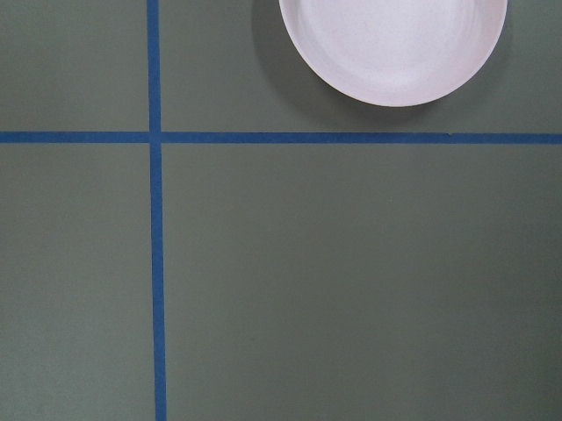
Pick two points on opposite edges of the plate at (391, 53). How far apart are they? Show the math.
Actual span ≈ 16.5 cm
Edges: (299, 53), (491, 53)
Span in pixels = 491 - 299 = 192 px
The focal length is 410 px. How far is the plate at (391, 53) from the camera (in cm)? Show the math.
Depth = focal length × actual span / span in pixels = 410 × 16.5 / 192 = 35.2 cm
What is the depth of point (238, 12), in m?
0.360
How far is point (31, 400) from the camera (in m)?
0.360
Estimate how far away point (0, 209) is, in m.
0.352
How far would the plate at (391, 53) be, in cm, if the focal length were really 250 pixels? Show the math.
Depth = focal length × actual span / span in pixels = 250 × 16.5 / 192 = 21.5 cm
